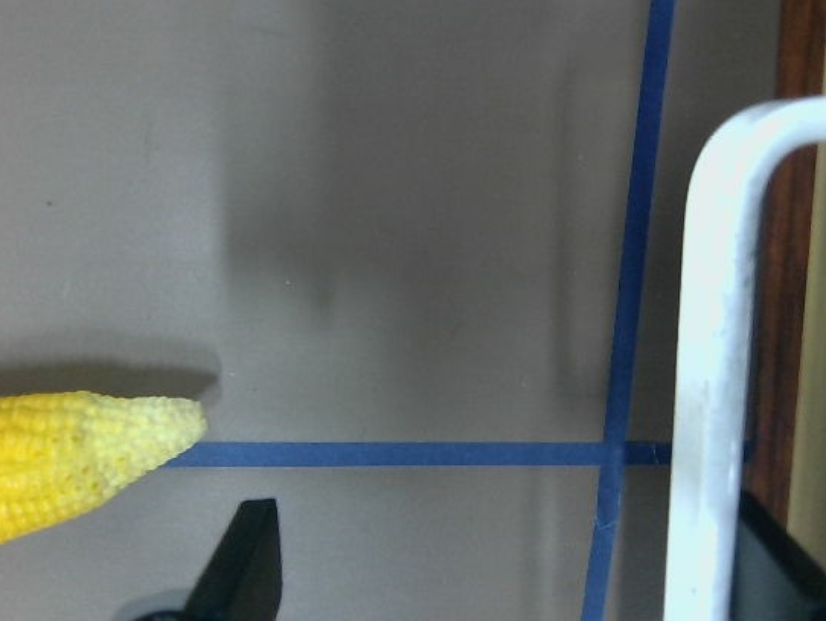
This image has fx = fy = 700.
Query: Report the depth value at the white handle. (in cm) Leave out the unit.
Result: 15.9
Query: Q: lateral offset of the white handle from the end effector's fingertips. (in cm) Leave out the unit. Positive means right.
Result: +5.8
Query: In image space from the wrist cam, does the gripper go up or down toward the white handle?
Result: up
